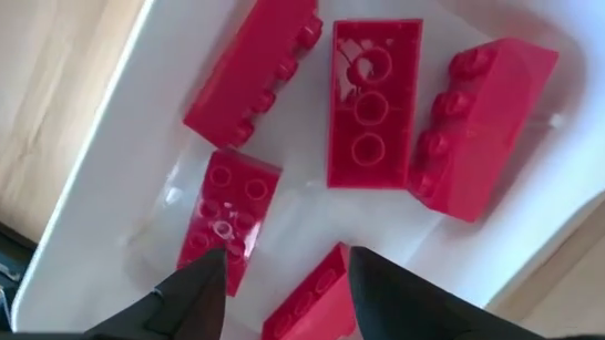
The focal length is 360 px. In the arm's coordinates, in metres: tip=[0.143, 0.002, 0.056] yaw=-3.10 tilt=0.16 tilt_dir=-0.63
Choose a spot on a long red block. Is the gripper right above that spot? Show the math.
Long red block: pixel (239, 183)
Spot straight below the gripper: (299, 206)
Offset right in the picture ≈ -0.025 m
Offset up in the picture ≈ 0.015 m
Picture right, in the arm's axes = (cos(yaw), sin(yaw)) = (cos(-3.10), sin(-3.10)) = (-0.999, -0.042)
Picture up, in the arm's axes = (-sin(yaw), cos(yaw)) = (0.042, -0.999)
Move = offset right * picture right + offset up * picture up = -0.025 * (-0.999, -0.042) + 0.015 * (0.042, -0.999) = (0.026, -0.014) m
New position = tip + move = (0.143, 0.002) + (0.026, -0.014) = (0.169, -0.012) m
Length of the move = sqrt(0.026^2 + (-0.014)^2) = 0.030 m
Lined up (within 0.02 m)? 0.030 >= 0.02, so no
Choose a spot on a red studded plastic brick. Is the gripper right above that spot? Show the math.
Red studded plastic brick: pixel (278, 33)
Spot straight below the gripper: (299, 206)
Offset right in the picture ≈ -0.008 m
Offset up in the picture ≈ 0.072 m
Picture right, in the arm's axes = (cos(yaw), sin(yaw)) = (cos(-3.10), sin(-3.10)) = (-0.999, -0.042)
Picture up, in the arm's axes = (-sin(yaw), cos(yaw)) = (0.042, -0.999)
Move = offset right * picture right + offset up * picture up = -0.008 * (-0.999, -0.042) + 0.072 * (0.042, -0.999) = (0.011, -0.072) m
New position = tip + move = (0.143, 0.002) + (0.011, -0.072) = (0.154, -0.070) m
Length of the move = sqrt(0.011^2 + (-0.072)^2) = 0.073 m
Lined up (within 0.02 m)? 0.073 >= 0.02, so no
